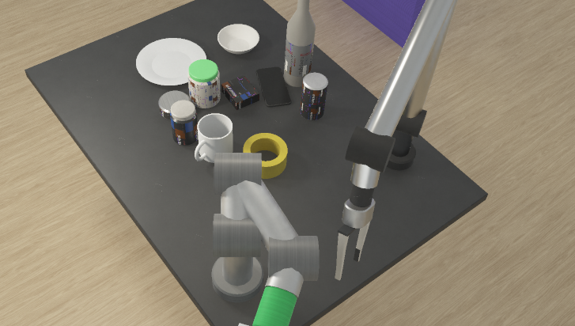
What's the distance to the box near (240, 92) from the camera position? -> 1.77 m
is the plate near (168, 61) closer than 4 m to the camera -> Yes
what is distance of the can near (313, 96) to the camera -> 1.68 m
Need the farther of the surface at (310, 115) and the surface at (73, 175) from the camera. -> The surface at (73, 175)
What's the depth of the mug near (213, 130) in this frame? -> 1.67 m
